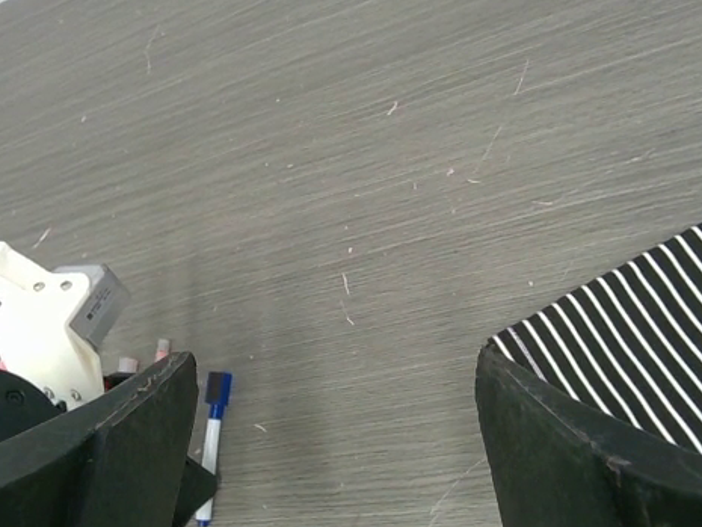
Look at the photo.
distance from camera to the point at (x=399, y=502)? Answer in cm. Roughly is fine. Format: JSON
Answer:
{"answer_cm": 35}
The point at (x=405, y=127) further away than the point at (x=462, y=499)? Format: JSON
Answer:
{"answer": true}
what depth is the point at (x=403, y=141) at
Answer in cm. Roughly is fine. Format: JSON
Answer:
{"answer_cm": 43}
If I'm looking through this camera, how far away is the point at (x=15, y=429)? Answer in cm. Roughly is fine. Format: JSON
Answer:
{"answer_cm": 20}
The point at (x=518, y=385) from the point at (x=399, y=502), distance? Answer in cm. Roughly is fine. Format: JSON
Answer:
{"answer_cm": 27}
What's the depth of the point at (x=295, y=110) in this frame? Answer in cm. Roughly is fine. Format: JSON
Answer:
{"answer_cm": 48}
Give the depth of the point at (x=518, y=385) relative to the camera. Answer in cm. Roughly is fine. Format: JSON
Answer:
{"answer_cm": 12}
What's the straight distance from the point at (x=295, y=110) over to the point at (x=15, y=429)? Answer in cm. Roughly is fine. Format: JSON
Answer:
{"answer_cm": 34}
